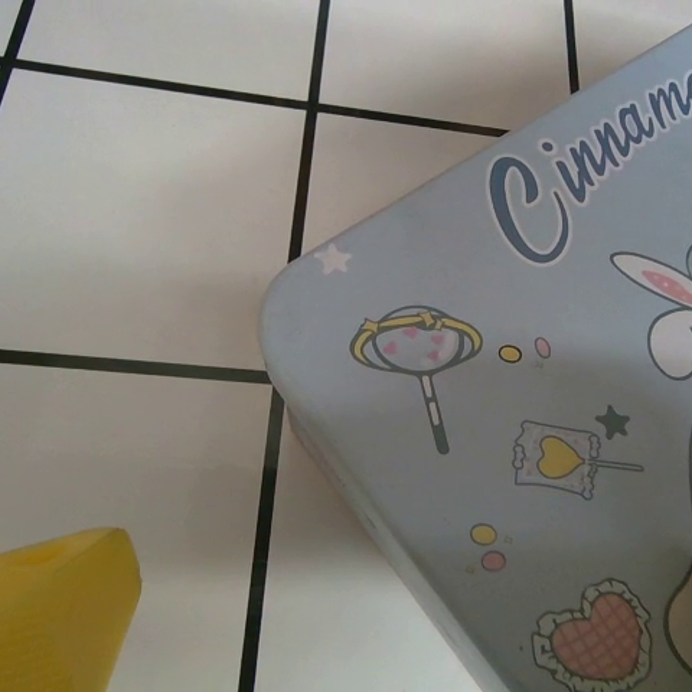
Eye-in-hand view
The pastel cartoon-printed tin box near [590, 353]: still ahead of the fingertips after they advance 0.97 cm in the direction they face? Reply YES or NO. YES
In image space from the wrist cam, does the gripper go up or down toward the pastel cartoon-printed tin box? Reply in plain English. Looks like up.
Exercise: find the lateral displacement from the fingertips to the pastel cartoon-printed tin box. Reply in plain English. Something like 3.0 cm right.
